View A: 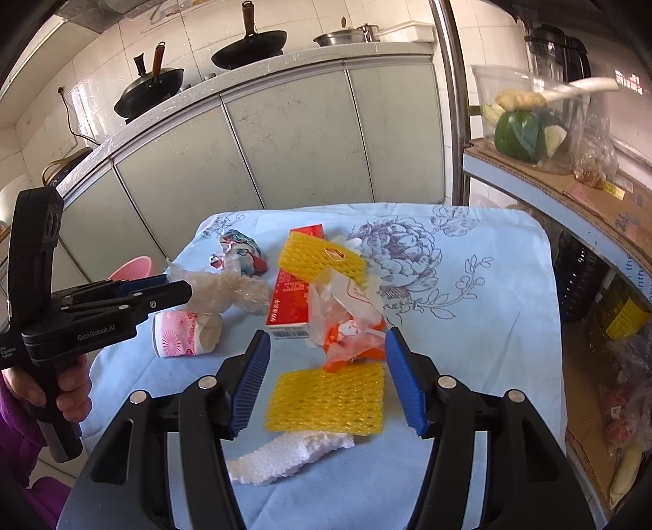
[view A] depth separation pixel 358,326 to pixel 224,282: 1.8 inches.
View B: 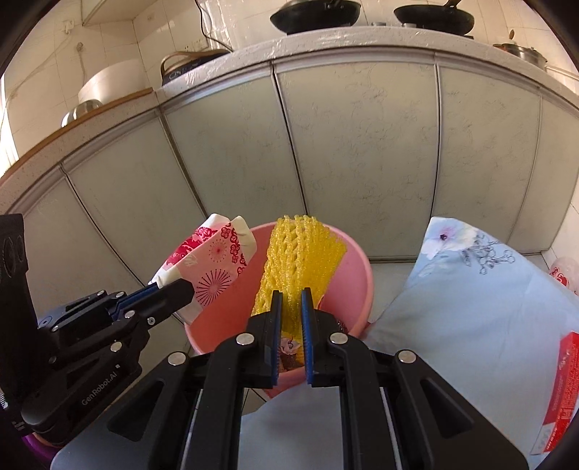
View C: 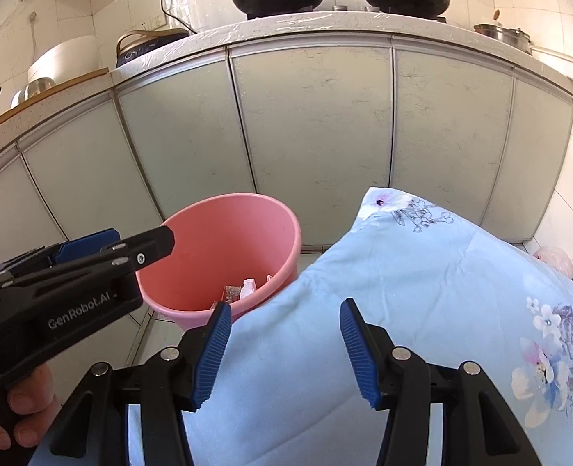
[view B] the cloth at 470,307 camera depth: 6.5 inches.
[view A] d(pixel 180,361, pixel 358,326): 7.6 inches.
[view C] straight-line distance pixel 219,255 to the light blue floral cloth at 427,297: 13.3 inches.
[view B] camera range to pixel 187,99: 19.8 inches.
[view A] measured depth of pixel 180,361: 8.7 inches.
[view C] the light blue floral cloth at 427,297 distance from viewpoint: 8.7 inches.
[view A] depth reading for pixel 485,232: 8.9 inches.
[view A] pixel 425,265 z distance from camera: 9.5 inches.
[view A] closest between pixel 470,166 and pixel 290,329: Pixel 290,329.
